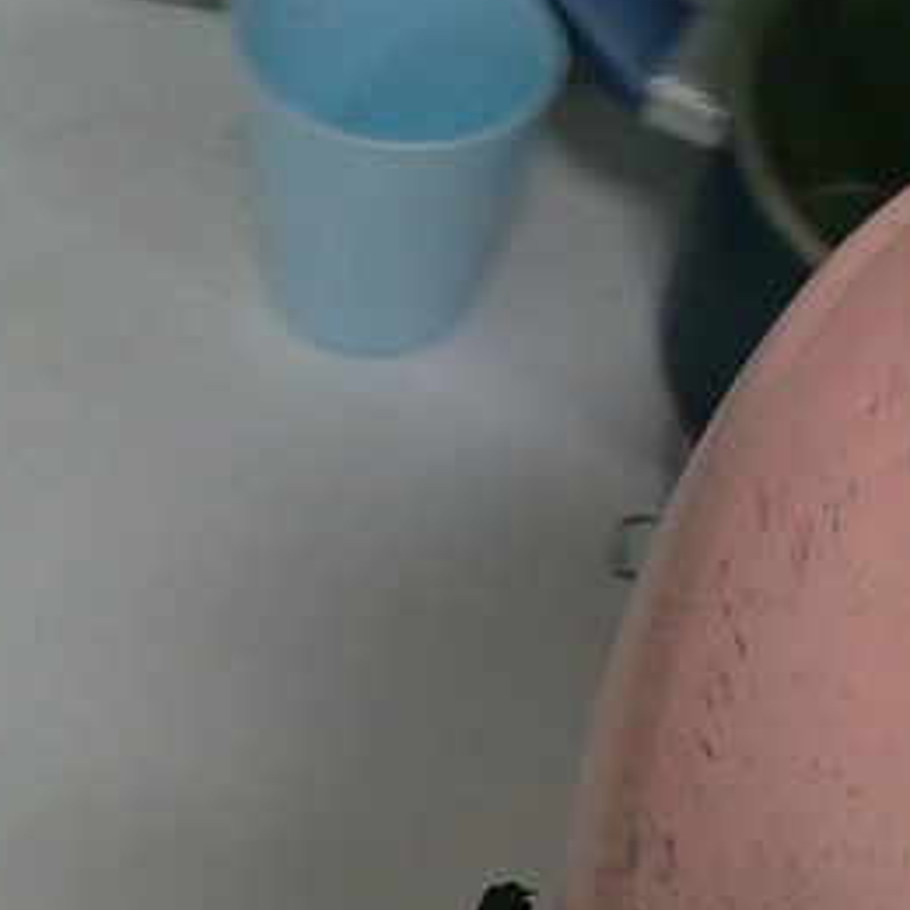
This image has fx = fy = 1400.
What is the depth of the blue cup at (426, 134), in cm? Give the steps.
Real size ≈ 6.4 cm
Edges: (258, 158), (535, 120)
Apparent size = sqrt((535 - 258)^2 + (158 - 120)^2) = 280 px
Depth = focal length * real size / apparent size = 1400 * 6.4 / 280 = 32.0 cm
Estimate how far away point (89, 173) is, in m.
0.403
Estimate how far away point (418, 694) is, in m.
0.330
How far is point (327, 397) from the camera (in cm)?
37.3
